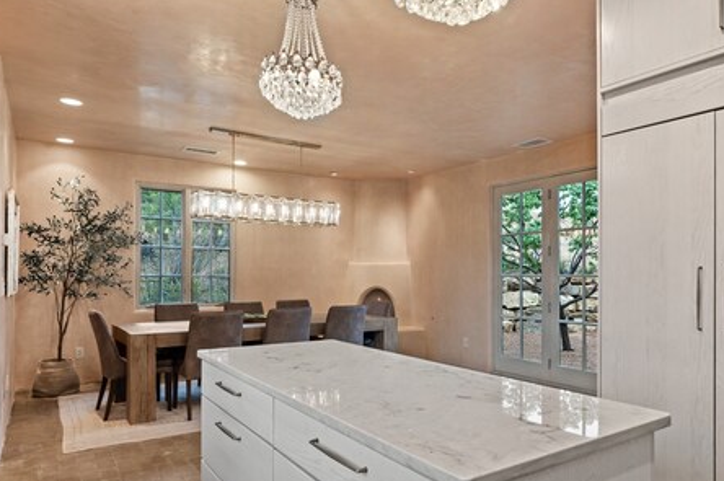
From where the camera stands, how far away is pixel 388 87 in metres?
4.13

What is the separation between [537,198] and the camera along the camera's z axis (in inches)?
239

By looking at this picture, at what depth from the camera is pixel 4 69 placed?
159 inches

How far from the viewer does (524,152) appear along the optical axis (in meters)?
6.10

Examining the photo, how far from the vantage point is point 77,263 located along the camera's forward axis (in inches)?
228

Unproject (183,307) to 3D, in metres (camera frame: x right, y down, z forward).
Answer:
(-1.90, 0.74, 5.90)

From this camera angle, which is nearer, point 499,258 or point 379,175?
point 499,258

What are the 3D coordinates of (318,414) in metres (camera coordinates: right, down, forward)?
(-0.11, 0.46, 1.39)

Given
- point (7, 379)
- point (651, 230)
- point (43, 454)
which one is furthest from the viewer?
point (7, 379)

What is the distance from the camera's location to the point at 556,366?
5649 mm

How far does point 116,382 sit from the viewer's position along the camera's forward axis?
4.89 metres

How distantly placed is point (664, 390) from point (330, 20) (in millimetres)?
2571

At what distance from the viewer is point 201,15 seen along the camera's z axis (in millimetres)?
3097

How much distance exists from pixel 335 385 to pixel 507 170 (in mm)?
5181

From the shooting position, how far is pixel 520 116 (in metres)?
4.76

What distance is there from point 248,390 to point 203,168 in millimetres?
5571

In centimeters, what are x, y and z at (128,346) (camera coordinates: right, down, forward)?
(-193, 90, 460)

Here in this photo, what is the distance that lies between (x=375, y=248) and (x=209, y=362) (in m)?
5.95

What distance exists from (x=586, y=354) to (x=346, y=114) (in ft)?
11.3

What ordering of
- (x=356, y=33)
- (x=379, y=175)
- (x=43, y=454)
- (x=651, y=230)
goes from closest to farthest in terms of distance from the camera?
(x=651, y=230), (x=356, y=33), (x=43, y=454), (x=379, y=175)

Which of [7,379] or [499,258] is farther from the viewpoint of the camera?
[499,258]

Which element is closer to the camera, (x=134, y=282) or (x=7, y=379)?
(x=7, y=379)

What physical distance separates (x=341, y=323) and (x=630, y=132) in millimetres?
3474
